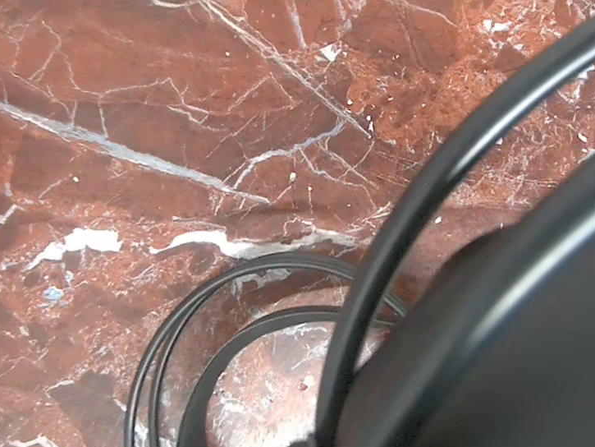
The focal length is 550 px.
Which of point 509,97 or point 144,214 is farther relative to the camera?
point 144,214

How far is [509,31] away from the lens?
0.35 m

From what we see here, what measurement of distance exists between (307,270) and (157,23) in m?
0.17

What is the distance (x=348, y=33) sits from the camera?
0.35 m

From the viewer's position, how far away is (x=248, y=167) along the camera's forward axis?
353mm

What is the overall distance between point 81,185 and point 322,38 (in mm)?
174

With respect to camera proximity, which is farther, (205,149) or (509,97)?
(205,149)

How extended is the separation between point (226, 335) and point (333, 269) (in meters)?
0.08

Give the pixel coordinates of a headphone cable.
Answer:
(445, 182)

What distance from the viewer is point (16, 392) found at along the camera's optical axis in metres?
0.35

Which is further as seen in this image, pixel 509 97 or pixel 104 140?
pixel 104 140

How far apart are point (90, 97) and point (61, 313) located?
0.408 feet

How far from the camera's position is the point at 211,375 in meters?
0.32

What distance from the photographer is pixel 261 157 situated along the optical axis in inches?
13.90

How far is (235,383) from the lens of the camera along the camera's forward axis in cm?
35.8

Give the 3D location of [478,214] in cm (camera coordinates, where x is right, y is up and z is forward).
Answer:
(12.1, 0.6, 35.8)

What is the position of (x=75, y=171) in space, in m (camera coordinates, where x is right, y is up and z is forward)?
(-0.136, 0.032, 0.350)

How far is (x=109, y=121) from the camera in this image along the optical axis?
13.74 inches
